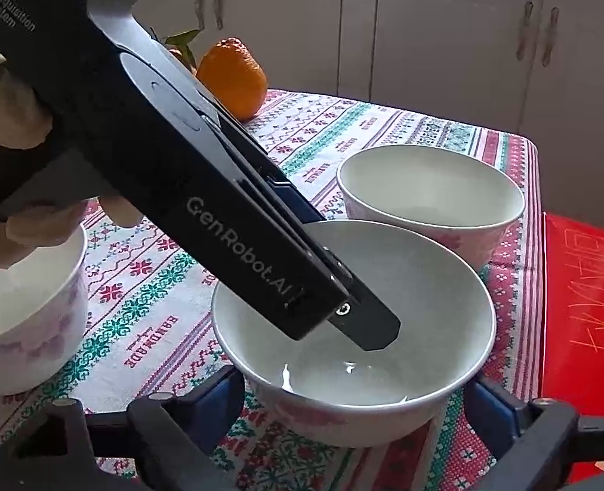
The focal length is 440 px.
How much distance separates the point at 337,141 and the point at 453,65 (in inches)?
26.71

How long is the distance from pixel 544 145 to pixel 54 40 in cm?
109.3

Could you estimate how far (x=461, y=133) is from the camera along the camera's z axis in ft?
1.518

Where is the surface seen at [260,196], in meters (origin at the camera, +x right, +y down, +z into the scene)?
(-0.011, -0.012, 0.111)

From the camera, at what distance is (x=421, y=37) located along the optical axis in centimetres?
93.6

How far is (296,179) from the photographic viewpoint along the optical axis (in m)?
0.365

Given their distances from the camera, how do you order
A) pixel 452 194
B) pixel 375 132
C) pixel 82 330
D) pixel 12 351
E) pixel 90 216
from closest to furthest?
pixel 12 351 < pixel 82 330 < pixel 452 194 < pixel 90 216 < pixel 375 132

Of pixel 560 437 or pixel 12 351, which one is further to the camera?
pixel 12 351

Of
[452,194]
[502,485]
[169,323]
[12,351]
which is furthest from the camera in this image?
[452,194]

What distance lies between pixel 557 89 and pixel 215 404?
1048 mm

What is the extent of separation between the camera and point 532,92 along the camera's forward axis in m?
0.895

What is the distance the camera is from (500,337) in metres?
0.213

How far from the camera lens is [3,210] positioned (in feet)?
0.432

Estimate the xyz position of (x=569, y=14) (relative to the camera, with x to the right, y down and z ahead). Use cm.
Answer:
(57.0, -52.9, 75.5)

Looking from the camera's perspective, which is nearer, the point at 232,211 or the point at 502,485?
the point at 502,485

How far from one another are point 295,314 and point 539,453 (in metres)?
0.067

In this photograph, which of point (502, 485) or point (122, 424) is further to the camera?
point (122, 424)

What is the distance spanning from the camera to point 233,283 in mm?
105

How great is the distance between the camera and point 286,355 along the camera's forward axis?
17.2cm

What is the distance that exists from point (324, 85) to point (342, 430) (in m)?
1.082

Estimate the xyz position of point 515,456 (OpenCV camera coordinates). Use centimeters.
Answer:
(3.8, 3.8, 6.6)

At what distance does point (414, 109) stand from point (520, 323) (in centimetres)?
91.5

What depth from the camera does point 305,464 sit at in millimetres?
161
